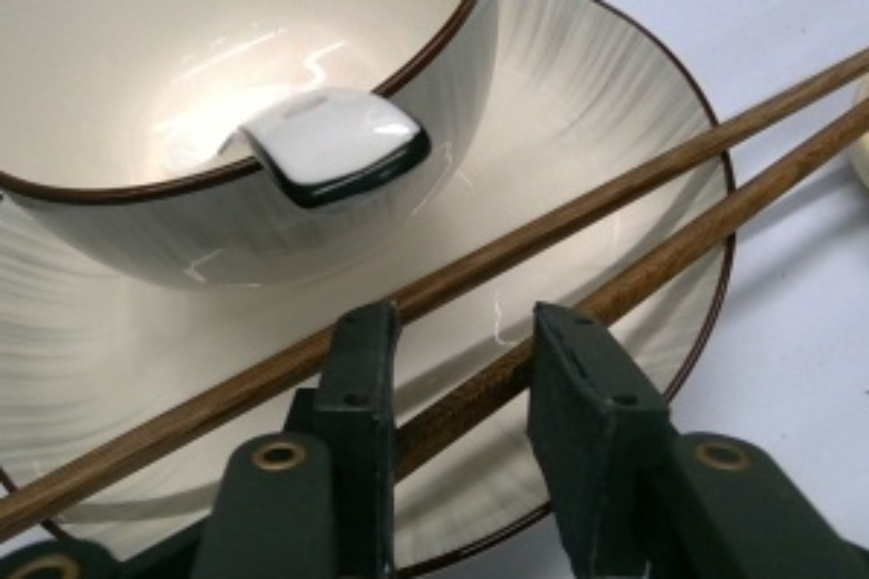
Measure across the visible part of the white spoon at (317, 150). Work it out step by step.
Actual span ≈ 1.6 cm
Opposite edges: (272, 173), (397, 111)
Apparent span = sqrt((397 - 272)^2 + (173 - 111)^2) = 140 px
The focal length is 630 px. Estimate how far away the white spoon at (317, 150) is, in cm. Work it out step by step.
Distance = focal length * actual span / apparent span = 630 * 1.6 / 140 = 7.2 cm
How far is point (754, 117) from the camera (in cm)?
13.2
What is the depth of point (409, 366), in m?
0.149
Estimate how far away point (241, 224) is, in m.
0.106
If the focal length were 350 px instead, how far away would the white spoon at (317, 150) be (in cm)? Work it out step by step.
Distance = focal length * actual span / apparent span = 350 * 1.6 / 140 = 4.0 cm
